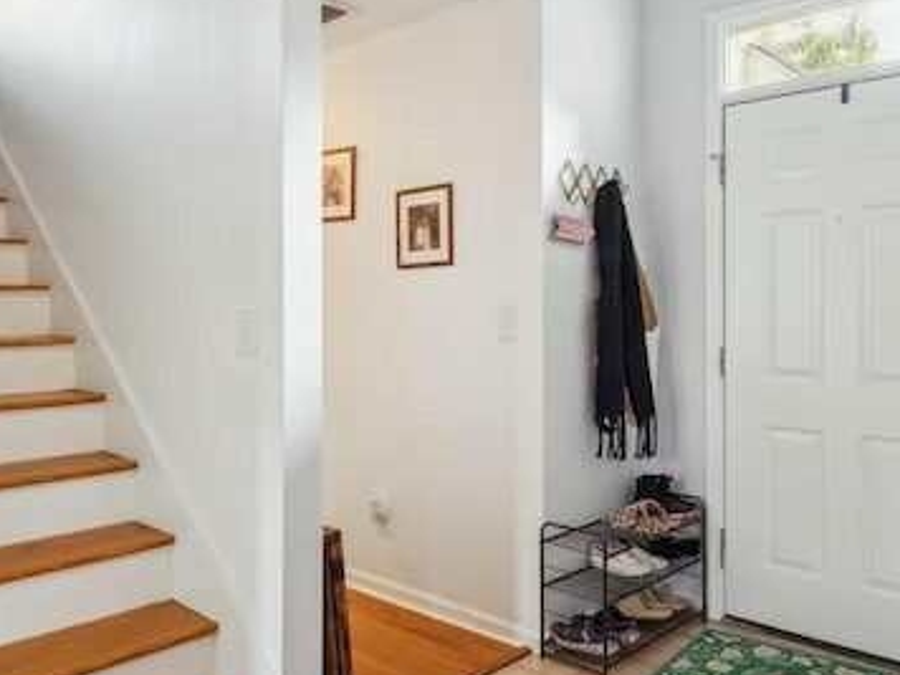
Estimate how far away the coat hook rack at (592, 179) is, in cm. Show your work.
Edges: (558, 174), (628, 187)
Physical size ≈ 26.6 cm
Size in the image = √((628 - 558)² + (187 - 174)²) = 71 px
Focal length ≈ 830 px
Distance = focal length · physical size / size in the image = 830 · 26.6 / 71 = 311.0 cm
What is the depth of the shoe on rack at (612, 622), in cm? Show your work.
Edges: (590, 619), (639, 627)
Physical size ≈ 17.6 cm
Size in the image = √((639 - 590)² + (627 - 619)²) = 50 px
Distance = focal length · physical size / size in the image = 830 · 17.6 / 50 = 292.2 cm
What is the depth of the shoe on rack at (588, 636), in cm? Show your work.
Edges: (551, 626), (619, 645)
Physical size ≈ 24.4 cm
Size in the image = √((619 - 551)² + (645 - 626)²) = 71 px
Distance = focal length · physical size / size in the image = 830 · 24.4 / 71 = 285.2 cm
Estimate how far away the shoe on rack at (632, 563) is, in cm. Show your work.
Edges: (588, 554), (666, 568)
Physical size ≈ 28.8 cm
Size in the image = √((666 - 588)² + (568 - 554)²) = 79 px
Distance = focal length · physical size / size in the image = 830 · 28.8 / 79 = 302.6 cm
